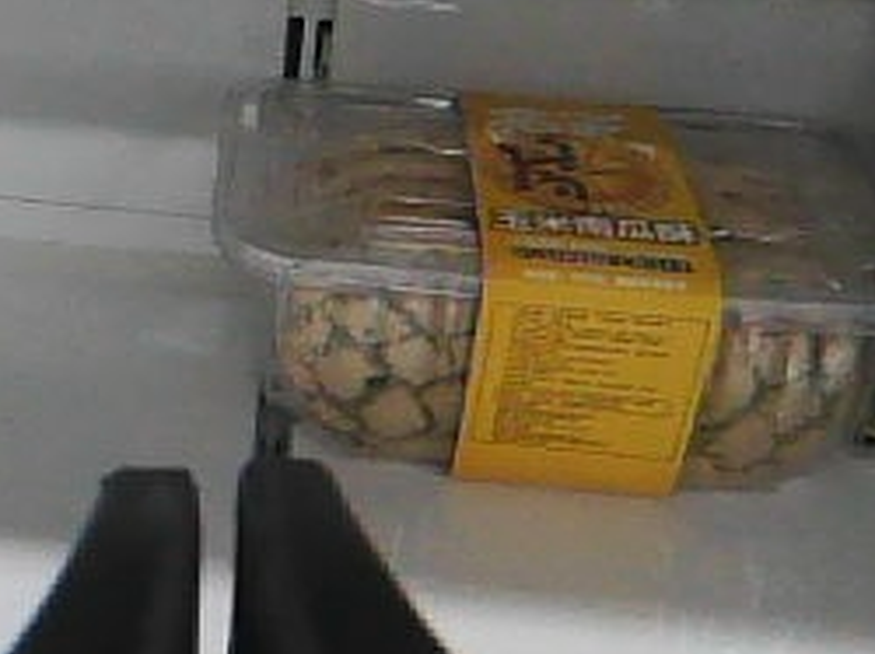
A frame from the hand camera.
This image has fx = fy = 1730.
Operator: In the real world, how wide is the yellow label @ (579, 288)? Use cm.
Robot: around 7.2 cm
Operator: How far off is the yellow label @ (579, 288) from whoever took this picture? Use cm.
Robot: around 52.7 cm
